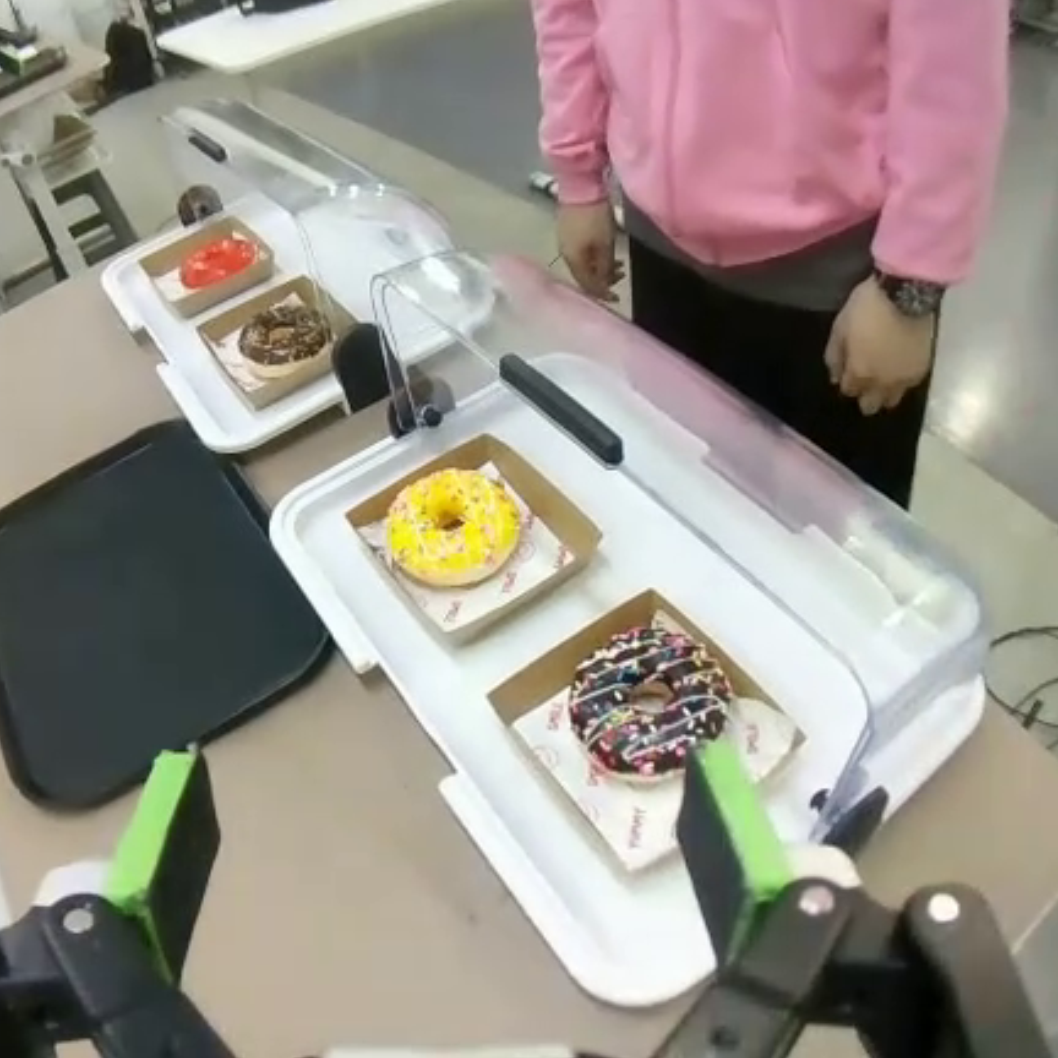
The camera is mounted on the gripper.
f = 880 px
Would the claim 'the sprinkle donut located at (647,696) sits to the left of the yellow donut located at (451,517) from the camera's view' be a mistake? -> yes
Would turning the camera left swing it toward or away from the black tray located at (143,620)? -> toward
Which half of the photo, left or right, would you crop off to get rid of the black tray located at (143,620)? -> left
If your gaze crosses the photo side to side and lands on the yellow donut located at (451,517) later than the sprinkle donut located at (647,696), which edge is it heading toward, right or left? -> left
